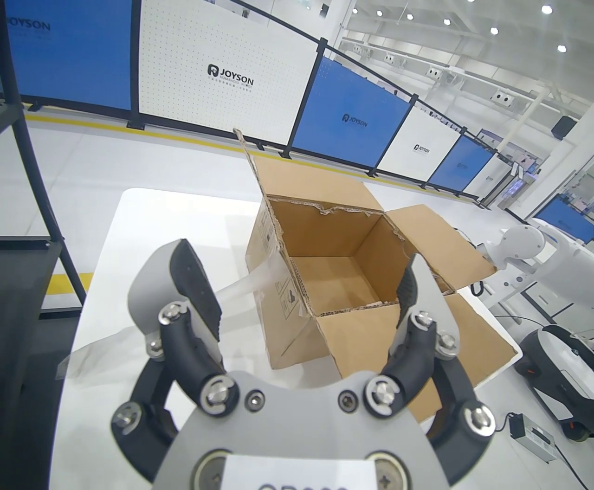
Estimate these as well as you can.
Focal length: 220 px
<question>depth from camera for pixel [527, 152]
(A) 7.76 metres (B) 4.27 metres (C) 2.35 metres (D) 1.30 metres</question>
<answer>B</answer>
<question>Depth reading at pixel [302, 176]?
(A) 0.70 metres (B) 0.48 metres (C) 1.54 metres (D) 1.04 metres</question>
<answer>B</answer>
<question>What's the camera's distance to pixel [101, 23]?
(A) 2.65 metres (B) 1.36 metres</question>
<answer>B</answer>
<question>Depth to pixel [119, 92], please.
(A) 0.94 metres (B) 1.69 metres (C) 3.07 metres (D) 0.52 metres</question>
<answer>B</answer>
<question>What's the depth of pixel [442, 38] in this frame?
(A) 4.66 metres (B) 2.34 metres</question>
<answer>A</answer>
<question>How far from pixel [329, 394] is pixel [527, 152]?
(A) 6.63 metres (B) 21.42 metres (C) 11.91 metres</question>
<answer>A</answer>
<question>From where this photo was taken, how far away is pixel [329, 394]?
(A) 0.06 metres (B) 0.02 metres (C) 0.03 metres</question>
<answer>A</answer>
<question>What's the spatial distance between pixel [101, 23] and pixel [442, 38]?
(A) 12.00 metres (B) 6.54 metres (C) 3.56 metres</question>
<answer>B</answer>
